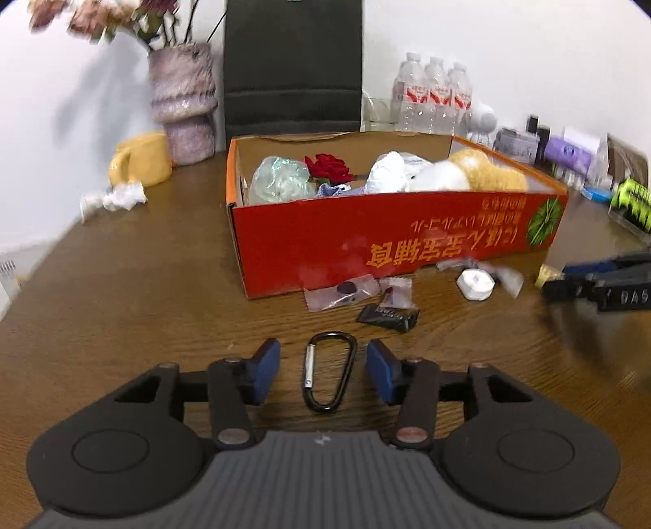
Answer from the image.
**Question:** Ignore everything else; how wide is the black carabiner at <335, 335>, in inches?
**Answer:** It measures about 1.0in.

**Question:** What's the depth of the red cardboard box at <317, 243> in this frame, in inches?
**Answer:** The red cardboard box at <317, 243> sits about 7.6in away.

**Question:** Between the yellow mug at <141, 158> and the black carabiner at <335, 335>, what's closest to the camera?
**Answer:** The black carabiner.

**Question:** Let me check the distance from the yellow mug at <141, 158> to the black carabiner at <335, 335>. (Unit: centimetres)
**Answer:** Roughly 42.9cm.

